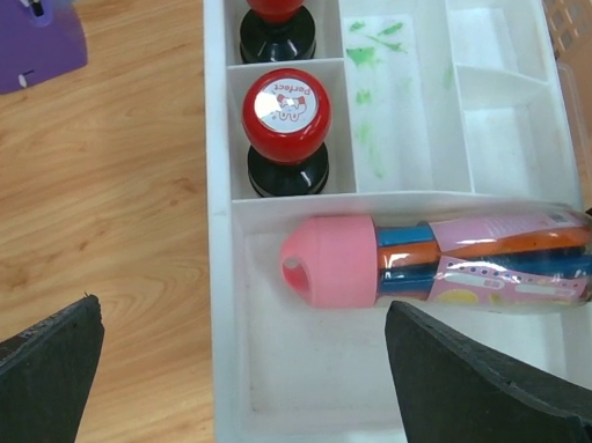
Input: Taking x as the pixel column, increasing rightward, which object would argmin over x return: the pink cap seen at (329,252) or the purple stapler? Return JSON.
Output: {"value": "the purple stapler"}
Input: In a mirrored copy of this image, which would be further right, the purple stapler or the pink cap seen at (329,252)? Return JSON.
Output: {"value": "the purple stapler"}
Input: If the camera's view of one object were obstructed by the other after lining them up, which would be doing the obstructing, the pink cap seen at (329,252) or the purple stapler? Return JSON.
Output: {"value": "the pink cap"}
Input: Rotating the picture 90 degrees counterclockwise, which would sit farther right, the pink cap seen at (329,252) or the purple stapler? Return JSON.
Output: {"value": "the pink cap"}
